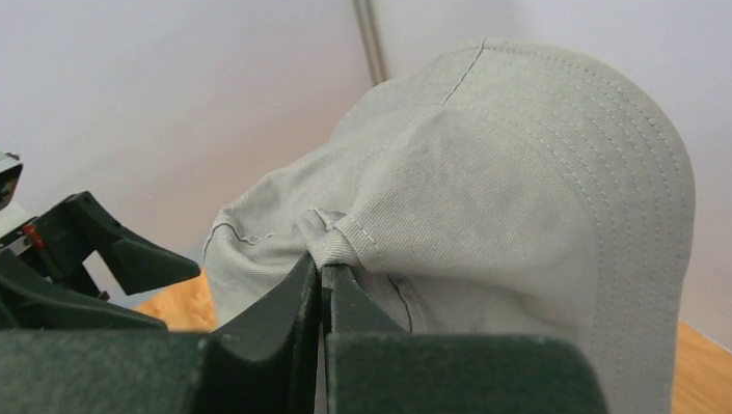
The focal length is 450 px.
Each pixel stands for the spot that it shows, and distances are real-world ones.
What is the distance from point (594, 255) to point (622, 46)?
40.3cm

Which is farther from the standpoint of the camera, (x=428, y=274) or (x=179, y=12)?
(x=179, y=12)

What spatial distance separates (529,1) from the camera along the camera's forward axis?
527mm

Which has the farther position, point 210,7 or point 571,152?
point 210,7

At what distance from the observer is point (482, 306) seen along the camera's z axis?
0.150 m

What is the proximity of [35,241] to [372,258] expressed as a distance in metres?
0.319

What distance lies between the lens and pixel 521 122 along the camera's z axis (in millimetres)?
158

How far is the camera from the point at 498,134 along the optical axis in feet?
0.514

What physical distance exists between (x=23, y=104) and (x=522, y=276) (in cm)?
73.2

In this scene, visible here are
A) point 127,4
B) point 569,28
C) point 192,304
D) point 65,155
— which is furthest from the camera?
point 192,304

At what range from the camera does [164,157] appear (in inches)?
29.87

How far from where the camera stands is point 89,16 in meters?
0.599

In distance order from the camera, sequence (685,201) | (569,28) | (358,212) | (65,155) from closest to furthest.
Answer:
(358,212)
(685,201)
(569,28)
(65,155)

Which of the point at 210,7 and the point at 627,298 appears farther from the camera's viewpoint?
the point at 210,7

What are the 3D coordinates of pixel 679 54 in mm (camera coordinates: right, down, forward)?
(289, -141, 421)

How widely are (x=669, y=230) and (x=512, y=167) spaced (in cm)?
6.1

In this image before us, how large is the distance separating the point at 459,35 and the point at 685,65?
31.2 centimetres

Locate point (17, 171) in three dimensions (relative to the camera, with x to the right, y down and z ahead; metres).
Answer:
(-0.258, -0.026, 0.315)

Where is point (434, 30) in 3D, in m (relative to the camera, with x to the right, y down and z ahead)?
(0.107, -0.279, 0.705)

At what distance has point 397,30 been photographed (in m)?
0.791

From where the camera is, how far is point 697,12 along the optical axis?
391mm

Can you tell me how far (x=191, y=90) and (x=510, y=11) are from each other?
50.4 centimetres

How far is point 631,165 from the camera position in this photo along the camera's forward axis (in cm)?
15.4
